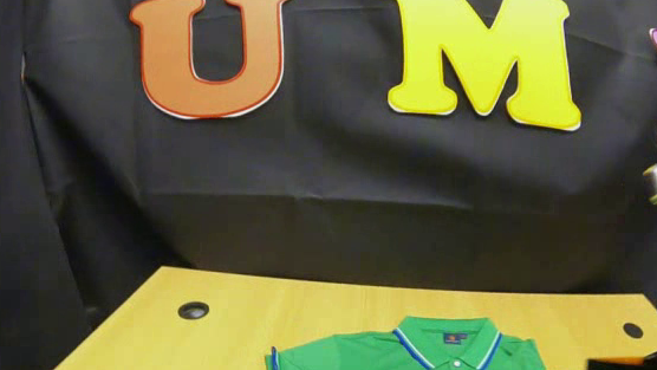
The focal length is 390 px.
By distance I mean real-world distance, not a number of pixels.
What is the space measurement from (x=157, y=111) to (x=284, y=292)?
1.461 ft

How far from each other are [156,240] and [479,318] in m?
0.642

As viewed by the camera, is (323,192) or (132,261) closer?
(323,192)

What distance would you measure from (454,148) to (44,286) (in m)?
0.849

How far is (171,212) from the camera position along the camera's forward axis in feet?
2.215

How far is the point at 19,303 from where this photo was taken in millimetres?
530

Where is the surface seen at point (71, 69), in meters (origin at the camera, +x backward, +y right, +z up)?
(-0.579, -0.468, 0.284)

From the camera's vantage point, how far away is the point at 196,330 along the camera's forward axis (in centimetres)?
50.7

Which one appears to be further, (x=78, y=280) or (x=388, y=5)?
(x=78, y=280)

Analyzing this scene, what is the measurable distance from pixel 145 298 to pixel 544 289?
77.1cm

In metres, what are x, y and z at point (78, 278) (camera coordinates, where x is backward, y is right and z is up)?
(-0.705, -0.571, -0.229)

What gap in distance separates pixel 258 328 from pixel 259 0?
634mm

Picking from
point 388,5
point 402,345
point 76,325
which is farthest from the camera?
point 76,325

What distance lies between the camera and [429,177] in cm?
61.7

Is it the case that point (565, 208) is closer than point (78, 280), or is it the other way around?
point (565, 208)

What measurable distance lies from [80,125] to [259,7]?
0.420 m

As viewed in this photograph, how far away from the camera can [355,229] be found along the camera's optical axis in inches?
25.71

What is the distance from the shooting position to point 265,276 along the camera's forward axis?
702 millimetres

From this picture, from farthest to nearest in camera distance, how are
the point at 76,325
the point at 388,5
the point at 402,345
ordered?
the point at 76,325 > the point at 388,5 > the point at 402,345

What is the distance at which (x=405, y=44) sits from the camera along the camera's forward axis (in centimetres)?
58.8

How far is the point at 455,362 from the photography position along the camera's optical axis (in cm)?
44.2

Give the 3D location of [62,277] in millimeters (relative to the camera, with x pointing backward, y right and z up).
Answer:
(-643, -570, -209)

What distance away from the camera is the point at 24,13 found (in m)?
0.507
